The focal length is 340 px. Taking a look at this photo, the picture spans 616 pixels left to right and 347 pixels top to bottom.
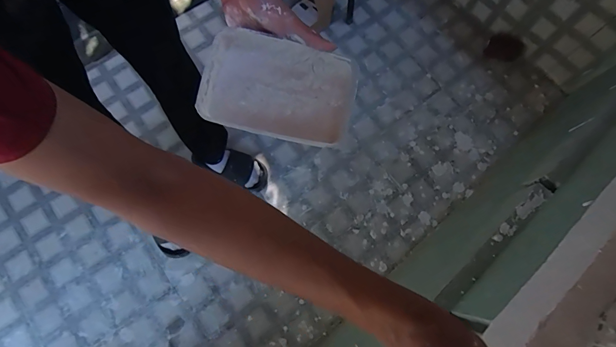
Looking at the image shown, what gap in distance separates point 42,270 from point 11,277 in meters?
0.088

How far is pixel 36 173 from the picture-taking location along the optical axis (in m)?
0.245

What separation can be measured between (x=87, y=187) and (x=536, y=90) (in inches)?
57.87

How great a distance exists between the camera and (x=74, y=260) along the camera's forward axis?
109.8 centimetres

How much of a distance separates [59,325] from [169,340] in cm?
32.9

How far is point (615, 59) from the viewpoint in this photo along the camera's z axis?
3.465 feet

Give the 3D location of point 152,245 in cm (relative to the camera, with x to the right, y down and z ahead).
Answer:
(-50.6, 23.3, 111.6)

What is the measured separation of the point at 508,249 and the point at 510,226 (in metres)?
0.055

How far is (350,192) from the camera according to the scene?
3.909 ft

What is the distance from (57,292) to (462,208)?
1332 millimetres

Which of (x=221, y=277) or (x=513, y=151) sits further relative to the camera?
(x=513, y=151)

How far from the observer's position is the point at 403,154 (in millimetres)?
1226

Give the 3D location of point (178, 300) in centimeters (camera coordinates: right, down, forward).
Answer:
(-40.9, 39.9, 107.9)

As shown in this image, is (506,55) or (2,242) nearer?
(2,242)

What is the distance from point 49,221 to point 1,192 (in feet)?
0.617

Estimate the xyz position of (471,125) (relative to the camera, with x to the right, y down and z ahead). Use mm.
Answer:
(601, -177, 1264)

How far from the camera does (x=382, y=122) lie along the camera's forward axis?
1.253 meters

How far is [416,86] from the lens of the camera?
4.240ft

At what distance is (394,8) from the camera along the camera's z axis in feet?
4.430

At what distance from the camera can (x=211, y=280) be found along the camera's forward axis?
1.093 m
